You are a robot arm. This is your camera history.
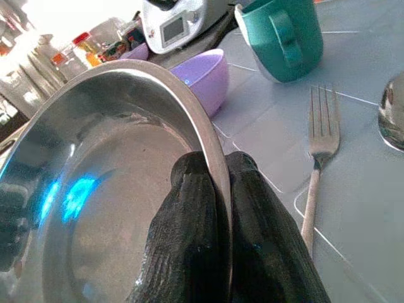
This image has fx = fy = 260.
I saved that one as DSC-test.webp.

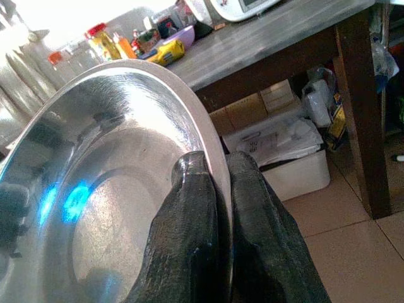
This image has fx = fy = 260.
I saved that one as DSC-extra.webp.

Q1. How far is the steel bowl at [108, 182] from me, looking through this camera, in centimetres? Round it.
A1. It's 16 cm away.

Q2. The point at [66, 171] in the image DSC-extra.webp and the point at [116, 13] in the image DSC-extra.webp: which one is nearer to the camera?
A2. It looks like the point at [66, 171] in the image DSC-extra.webp is nearer.

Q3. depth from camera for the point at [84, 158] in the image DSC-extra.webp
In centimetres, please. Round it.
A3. 17 cm or so.

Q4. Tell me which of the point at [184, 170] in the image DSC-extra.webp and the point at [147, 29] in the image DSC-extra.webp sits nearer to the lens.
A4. The point at [184, 170] in the image DSC-extra.webp.

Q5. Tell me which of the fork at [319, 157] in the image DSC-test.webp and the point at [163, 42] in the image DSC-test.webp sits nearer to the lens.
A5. The fork at [319, 157] in the image DSC-test.webp is the nearer one.

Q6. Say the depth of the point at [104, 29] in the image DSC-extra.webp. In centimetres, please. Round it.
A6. It's about 107 cm away.

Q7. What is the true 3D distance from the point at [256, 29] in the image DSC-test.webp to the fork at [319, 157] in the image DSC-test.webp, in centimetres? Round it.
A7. About 15 cm.

